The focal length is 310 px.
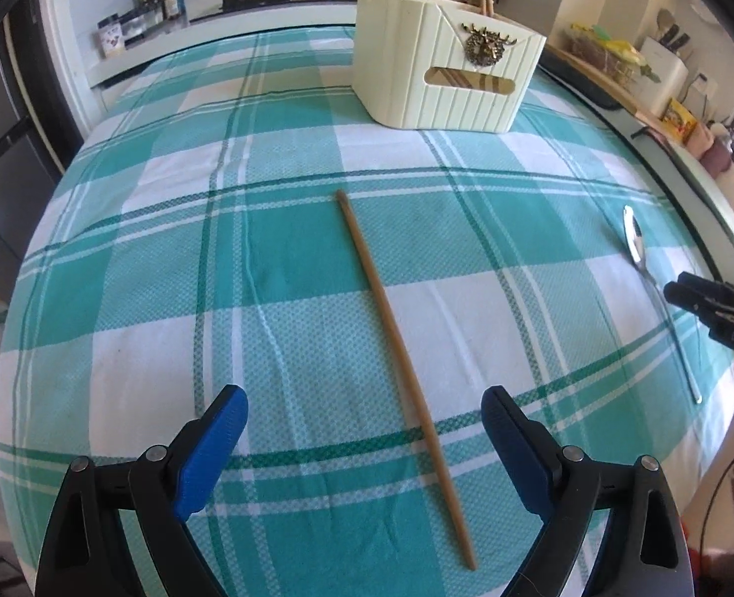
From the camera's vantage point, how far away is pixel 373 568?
98 millimetres

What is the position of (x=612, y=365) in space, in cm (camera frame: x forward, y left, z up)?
(15.6, -16.7, -4.4)

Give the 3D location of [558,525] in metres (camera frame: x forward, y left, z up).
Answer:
(0.042, -0.041, -0.047)

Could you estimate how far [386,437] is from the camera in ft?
0.43

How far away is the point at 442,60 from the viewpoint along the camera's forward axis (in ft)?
0.62

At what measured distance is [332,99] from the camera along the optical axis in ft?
0.89

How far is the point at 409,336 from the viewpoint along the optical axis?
0.15 meters

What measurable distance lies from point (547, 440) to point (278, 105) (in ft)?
1.10

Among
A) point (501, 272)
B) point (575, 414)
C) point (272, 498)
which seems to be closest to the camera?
point (272, 498)

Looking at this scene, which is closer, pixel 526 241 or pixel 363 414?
pixel 363 414

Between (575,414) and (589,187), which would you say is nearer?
(575,414)

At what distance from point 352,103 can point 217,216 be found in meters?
0.19

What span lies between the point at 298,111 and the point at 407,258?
198 millimetres

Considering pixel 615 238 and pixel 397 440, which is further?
pixel 615 238

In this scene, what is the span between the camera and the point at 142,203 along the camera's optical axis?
0.609 ft

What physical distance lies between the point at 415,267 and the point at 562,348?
105 mm

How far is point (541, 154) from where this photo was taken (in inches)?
10.53

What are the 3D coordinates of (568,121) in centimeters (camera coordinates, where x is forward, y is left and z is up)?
(34.3, -31.4, 27.6)

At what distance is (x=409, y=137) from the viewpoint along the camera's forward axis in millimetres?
245

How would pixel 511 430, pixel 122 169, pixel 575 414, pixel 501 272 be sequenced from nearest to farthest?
pixel 511 430 < pixel 575 414 < pixel 501 272 < pixel 122 169

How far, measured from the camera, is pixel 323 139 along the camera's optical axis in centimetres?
23.2

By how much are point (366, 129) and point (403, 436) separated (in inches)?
9.56

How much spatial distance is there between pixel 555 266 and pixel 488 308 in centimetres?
7.4
